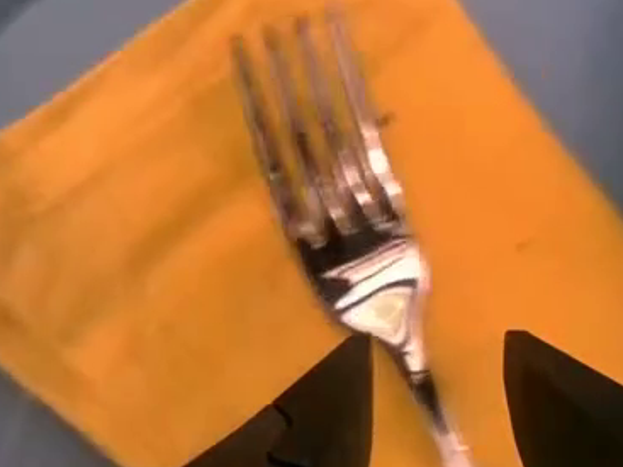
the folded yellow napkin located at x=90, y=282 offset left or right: 7.0 cm to the left
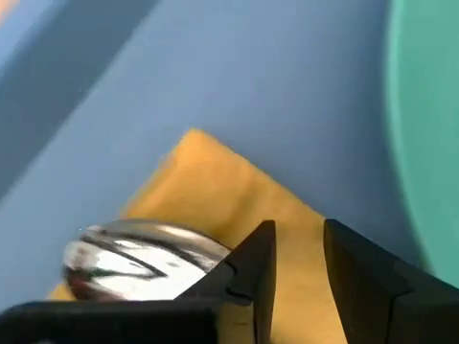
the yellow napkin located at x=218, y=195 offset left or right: 2.8 cm to the left
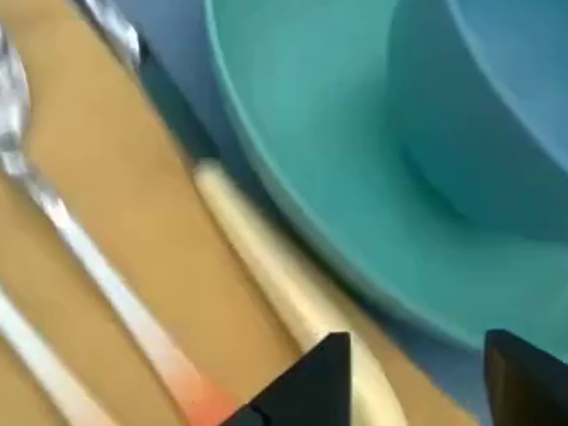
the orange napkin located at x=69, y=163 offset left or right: 9.6 cm to the left
